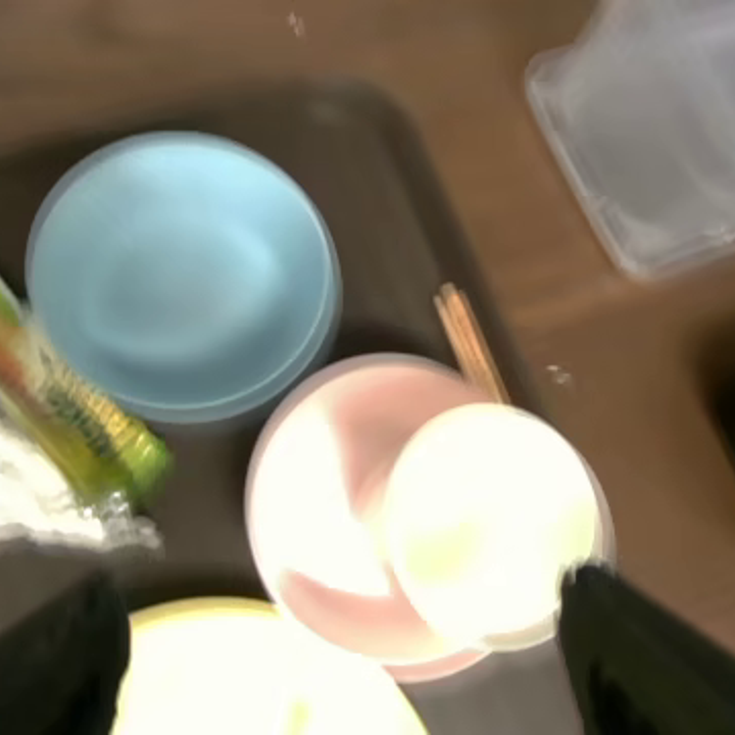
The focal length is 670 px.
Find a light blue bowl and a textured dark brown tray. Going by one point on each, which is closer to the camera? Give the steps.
Light blue bowl: at (186, 282), depth ≈ 30.9 cm
Textured dark brown tray: at (325, 129), depth ≈ 34.6 cm
Compare the depths: 30.9 < 34.6
Answer: light blue bowl
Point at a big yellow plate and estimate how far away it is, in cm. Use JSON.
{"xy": [231, 672], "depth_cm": 26.9}
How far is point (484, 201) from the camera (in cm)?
35.6
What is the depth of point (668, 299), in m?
0.361
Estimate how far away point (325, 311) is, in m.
0.272
